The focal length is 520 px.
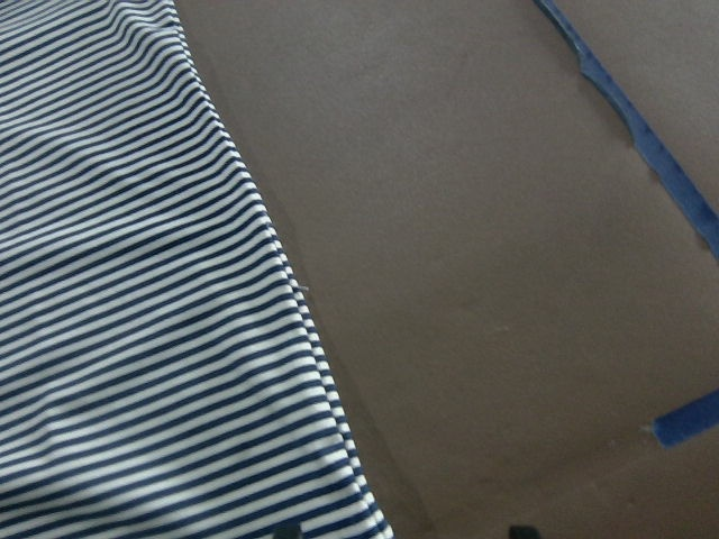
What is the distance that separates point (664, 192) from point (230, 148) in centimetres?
18.4

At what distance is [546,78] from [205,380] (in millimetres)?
195

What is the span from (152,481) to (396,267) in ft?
0.41

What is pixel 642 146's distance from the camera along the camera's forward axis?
0.21 m

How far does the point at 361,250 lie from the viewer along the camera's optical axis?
0.22 m

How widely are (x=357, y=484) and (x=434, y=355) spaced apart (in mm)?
55

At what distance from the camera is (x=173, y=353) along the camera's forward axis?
0.22 metres

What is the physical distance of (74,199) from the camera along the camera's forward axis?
0.25 meters

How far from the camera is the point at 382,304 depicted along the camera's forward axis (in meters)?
0.21

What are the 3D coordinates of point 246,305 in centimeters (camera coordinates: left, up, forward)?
(4.7, -1.6, 21.5)

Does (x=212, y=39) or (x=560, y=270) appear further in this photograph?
(x=212, y=39)

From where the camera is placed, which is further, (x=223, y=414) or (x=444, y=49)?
(x=444, y=49)

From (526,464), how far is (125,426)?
0.513 ft

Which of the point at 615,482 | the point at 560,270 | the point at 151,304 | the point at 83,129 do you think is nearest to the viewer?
the point at 615,482

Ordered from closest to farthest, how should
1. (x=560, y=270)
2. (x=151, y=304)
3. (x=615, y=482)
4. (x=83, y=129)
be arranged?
(x=615, y=482) < (x=560, y=270) < (x=151, y=304) < (x=83, y=129)

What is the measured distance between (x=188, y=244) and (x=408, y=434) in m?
0.12

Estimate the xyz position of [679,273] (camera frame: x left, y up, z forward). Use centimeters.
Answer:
(-12.0, -0.2, 19.5)

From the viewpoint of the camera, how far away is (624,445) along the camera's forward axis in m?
0.18

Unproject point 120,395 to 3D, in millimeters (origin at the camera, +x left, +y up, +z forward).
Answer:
(99, -53, 214)

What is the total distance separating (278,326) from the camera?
8.23 inches

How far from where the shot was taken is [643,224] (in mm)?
203

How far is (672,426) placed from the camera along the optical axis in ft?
0.59
